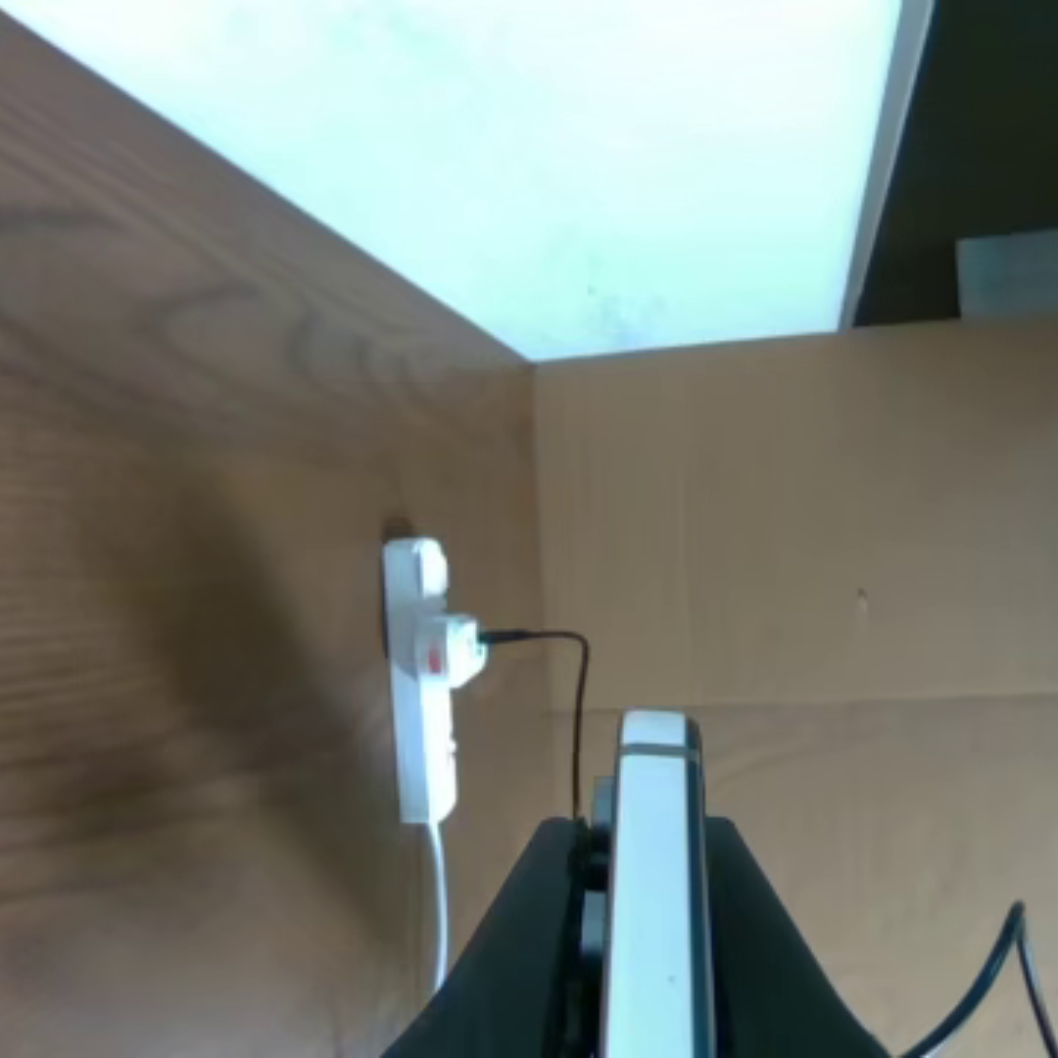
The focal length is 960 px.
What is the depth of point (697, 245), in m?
0.695
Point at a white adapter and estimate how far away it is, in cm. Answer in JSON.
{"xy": [436, 650], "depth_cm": 66.8}
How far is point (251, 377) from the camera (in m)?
0.538
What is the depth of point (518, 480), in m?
1.046
